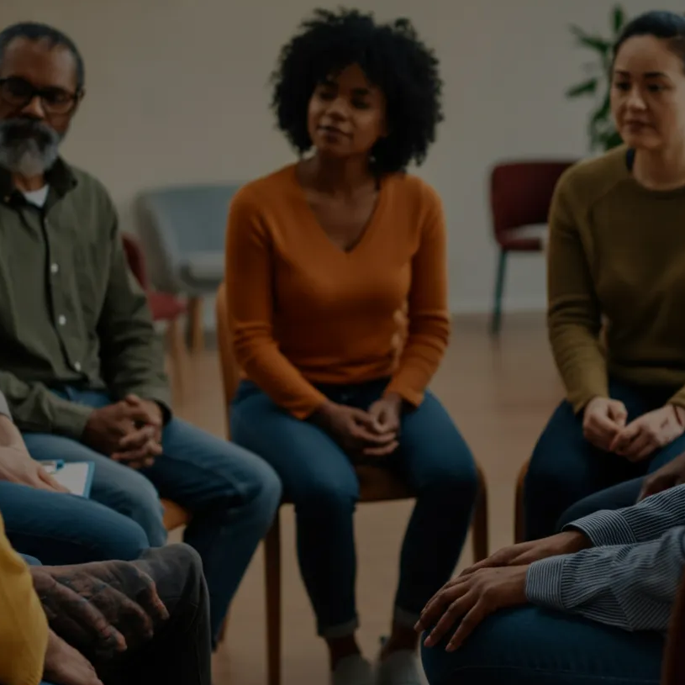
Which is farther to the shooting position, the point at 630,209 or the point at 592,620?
the point at 630,209

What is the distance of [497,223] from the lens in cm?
725

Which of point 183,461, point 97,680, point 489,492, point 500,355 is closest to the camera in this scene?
point 97,680

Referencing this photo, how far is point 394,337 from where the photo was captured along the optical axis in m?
3.02

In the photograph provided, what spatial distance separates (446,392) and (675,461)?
3509mm

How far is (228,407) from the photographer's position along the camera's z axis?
313 centimetres

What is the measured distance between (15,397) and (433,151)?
5479 mm

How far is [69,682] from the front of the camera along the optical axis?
1.51m

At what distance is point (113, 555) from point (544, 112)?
6199mm

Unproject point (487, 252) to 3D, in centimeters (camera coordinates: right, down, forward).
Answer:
(90, -56, 799)

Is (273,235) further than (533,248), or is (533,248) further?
(533,248)

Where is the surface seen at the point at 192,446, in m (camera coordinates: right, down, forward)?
(-0.32, 0.22, 2.73)

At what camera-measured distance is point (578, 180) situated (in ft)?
9.63

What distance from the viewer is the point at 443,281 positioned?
3.07 meters

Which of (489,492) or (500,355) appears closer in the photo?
(489,492)

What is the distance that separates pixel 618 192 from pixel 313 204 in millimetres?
689

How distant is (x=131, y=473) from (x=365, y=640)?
85 cm

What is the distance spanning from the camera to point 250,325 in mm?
2881

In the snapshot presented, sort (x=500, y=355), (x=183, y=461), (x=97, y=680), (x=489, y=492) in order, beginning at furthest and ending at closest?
(x=500, y=355) → (x=489, y=492) → (x=183, y=461) → (x=97, y=680)

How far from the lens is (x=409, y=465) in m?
2.79

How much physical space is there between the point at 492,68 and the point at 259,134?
148 centimetres

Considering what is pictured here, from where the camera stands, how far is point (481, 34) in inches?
306

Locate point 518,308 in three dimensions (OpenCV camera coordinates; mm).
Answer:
(1103, -211, 8093)
